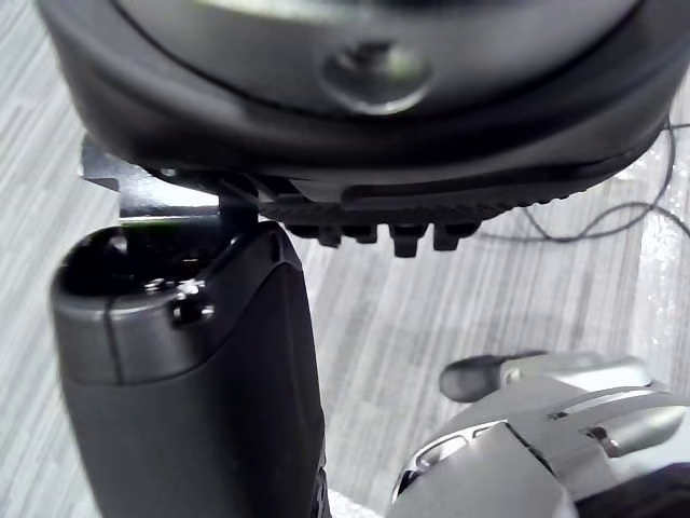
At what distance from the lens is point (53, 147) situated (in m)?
0.88

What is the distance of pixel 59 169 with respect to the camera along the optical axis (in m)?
0.86

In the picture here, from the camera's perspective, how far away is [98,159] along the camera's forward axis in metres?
0.06

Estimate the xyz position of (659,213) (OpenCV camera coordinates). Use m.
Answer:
(0.529, -0.089, 0.561)

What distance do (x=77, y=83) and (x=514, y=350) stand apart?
0.64 metres

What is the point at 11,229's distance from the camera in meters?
0.88

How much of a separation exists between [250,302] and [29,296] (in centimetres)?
112.0

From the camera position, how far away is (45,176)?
87.4 cm

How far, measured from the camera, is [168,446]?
0.168 ft

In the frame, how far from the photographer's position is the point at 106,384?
4.8 centimetres

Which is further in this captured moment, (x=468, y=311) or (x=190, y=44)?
(x=468, y=311)

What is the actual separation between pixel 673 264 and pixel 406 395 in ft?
1.66

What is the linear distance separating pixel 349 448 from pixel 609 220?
624 millimetres

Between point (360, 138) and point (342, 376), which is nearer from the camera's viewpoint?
point (360, 138)

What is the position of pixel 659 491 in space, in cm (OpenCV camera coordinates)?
(6.1, 4.5, 6.3)

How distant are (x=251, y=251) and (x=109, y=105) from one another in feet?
0.10

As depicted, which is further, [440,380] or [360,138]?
[440,380]

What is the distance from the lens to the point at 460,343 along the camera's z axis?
0.59 metres

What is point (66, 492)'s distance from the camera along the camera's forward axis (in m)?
0.69

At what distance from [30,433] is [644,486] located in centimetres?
111.9

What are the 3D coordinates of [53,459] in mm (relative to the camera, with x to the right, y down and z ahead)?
(-672, 436, 714)
